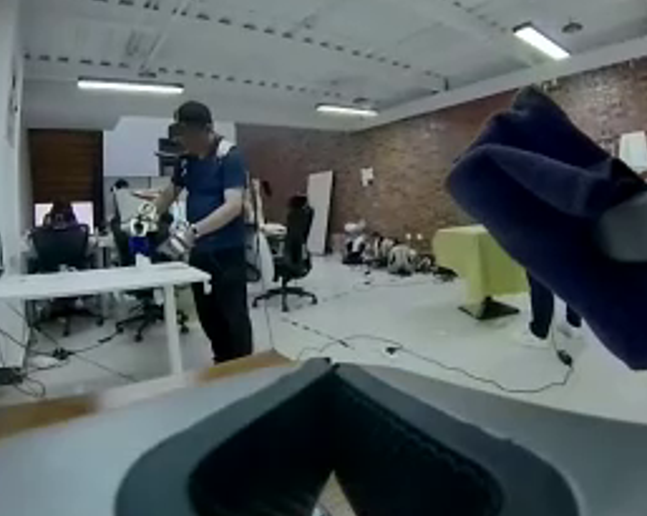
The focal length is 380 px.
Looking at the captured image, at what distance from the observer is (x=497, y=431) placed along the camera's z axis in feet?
0.23

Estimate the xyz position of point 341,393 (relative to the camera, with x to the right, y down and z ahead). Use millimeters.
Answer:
(5, 37, 104)

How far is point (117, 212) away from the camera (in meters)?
2.80

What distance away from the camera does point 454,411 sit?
8.1 centimetres

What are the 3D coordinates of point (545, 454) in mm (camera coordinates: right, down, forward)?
(41, 39, 64)

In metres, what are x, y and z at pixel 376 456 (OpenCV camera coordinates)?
(0.013, 0.051, 0.094)

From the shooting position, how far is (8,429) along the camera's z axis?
0.51 metres

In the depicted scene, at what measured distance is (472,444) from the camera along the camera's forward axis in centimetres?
7.0

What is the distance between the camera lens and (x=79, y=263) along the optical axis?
3016 mm

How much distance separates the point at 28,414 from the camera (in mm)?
567

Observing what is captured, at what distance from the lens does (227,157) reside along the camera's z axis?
6.186 ft

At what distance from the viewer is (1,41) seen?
5.482ft
